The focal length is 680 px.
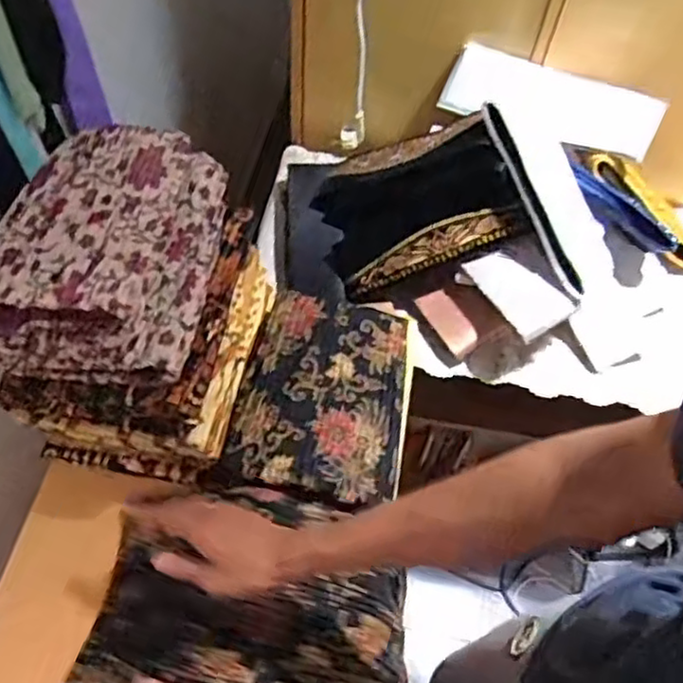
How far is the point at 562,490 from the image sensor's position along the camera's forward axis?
0.43 meters

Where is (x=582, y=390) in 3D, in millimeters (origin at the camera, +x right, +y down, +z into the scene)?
(329, 70, 950)

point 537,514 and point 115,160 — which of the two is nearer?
point 537,514

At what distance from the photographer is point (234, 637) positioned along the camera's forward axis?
23.64 inches

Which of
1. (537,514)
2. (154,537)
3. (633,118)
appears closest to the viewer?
(537,514)

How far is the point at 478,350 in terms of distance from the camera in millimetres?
975

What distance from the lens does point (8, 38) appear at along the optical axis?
0.69 m

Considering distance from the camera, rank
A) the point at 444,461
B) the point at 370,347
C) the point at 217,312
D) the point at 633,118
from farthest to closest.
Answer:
the point at 444,461 > the point at 633,118 > the point at 370,347 > the point at 217,312

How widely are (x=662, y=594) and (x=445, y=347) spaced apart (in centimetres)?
49.7

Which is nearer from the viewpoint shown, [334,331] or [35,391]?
[35,391]

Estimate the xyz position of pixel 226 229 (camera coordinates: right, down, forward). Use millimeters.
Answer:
(-125, -119, 738)

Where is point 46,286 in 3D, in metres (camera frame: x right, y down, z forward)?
(-0.238, -0.044, 0.541)

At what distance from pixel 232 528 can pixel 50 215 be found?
0.32m

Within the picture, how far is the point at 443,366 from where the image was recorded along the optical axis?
0.95 meters

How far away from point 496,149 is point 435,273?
0.18 m

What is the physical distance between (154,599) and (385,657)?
0.773 ft

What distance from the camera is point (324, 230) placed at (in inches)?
39.92

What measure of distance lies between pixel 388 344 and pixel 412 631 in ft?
2.79

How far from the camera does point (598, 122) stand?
1.03 metres

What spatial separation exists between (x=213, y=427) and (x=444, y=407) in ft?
1.37

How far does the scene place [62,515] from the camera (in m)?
0.70

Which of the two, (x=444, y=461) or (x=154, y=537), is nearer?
(x=154, y=537)

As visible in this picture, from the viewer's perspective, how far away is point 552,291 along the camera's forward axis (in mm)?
891
